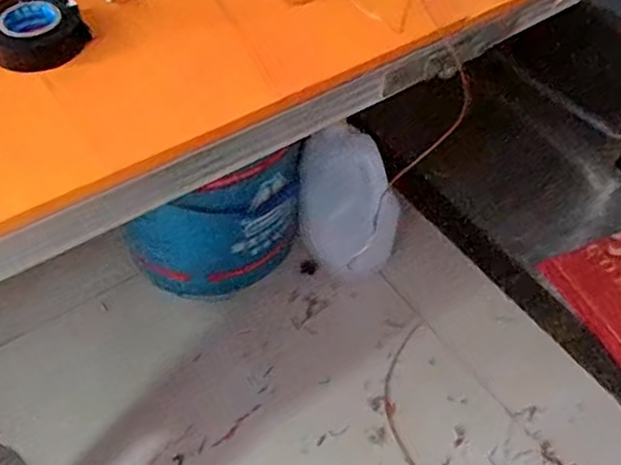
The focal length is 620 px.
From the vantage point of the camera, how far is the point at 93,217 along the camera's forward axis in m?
0.344

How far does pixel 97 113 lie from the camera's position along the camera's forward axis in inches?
14.36

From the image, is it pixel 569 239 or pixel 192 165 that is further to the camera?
pixel 569 239

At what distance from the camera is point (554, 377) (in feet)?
2.700

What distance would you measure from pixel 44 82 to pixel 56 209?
0.090 metres

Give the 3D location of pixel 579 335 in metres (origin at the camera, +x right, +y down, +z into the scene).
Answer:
(0.373, 0.143, 0.867)

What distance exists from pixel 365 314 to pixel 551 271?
294 mm

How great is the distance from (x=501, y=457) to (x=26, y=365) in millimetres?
635

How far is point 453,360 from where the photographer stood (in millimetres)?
847

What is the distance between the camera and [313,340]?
33.48 inches

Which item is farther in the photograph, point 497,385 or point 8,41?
point 497,385

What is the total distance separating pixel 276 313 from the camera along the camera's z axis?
87.6 cm

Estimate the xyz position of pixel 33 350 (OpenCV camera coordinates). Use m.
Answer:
(-0.383, 0.164, 0.842)

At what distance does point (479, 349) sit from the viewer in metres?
0.856

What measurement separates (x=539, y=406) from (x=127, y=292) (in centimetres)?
58.6

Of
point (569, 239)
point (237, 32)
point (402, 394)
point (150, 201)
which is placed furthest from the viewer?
point (569, 239)

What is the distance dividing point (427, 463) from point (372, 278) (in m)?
0.264

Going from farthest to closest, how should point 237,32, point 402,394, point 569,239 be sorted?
point 569,239
point 402,394
point 237,32

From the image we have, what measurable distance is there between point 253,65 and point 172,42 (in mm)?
58

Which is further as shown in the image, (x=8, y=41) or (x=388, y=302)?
(x=388, y=302)

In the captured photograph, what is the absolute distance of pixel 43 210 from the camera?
329 millimetres

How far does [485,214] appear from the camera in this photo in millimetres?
1006

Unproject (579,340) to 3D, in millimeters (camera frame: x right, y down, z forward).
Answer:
(374, 150, 865)
